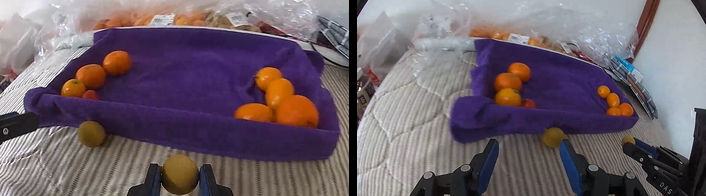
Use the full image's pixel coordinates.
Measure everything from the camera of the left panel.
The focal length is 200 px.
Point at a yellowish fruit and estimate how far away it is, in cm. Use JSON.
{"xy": [180, 174], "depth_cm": 11.6}
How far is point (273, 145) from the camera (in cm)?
15.0
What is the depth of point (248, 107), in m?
0.17
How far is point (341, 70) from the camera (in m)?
0.28
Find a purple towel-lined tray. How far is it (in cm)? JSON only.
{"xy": [209, 132], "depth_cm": 15.9}
